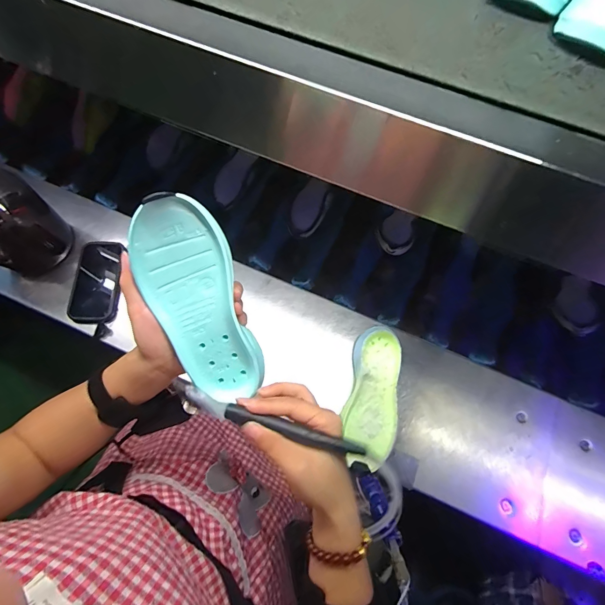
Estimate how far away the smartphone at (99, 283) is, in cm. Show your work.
Edge pixels: (102, 242), (90, 324)
Physical size across the view ≈ 15.6 cm
Size in the image = √((102 - 90)² + (324 - 242)²) = 83 px
Focal length ≈ 350 px
Depth = focal length × physical size / size in the image = 350 × 15.6 / 83 = 65.8 cm
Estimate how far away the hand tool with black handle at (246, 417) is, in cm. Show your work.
Edge pixels: (173, 384), (365, 454)
Physical size across the view ≈ 17.1 cm
Size in the image = √((365 - 173)² + (454 - 384)²) = 204 px
Depth = focal length × physical size / size in the image = 350 × 17.1 / 204 = 29.3 cm
